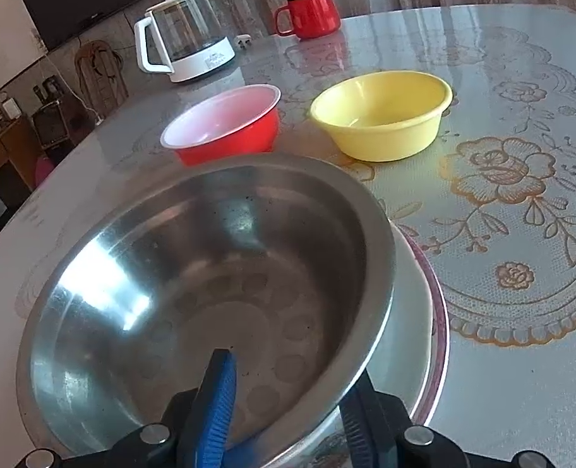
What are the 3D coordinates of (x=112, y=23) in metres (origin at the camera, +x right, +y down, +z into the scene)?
(-1.040, -1.277, 1.903)

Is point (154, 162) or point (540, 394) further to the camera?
point (154, 162)

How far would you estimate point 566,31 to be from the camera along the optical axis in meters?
0.442

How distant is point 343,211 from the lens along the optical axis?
0.162 metres

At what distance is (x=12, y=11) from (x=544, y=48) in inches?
117.94

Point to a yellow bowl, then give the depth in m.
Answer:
(383, 113), 0.337 m

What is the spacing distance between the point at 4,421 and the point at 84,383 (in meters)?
0.144

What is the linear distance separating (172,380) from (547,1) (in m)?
1.824

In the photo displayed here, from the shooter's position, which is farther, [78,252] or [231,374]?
[78,252]

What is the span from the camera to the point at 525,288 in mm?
175

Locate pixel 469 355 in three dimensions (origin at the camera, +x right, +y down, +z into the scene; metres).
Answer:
(0.085, 0.056, 0.161)

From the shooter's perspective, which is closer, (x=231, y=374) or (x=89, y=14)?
(x=231, y=374)

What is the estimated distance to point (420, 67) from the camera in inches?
16.77

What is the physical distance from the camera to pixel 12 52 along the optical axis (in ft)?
6.898

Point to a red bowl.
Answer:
(224,129)

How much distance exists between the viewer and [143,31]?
1.919 feet

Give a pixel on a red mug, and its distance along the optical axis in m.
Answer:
[310, 14], 0.624 m

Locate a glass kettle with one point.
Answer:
(184,35)

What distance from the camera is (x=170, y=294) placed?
205mm

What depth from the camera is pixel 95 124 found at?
2.329m

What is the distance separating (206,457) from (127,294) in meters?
0.143

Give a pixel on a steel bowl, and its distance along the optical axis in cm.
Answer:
(206, 302), 19.9 cm
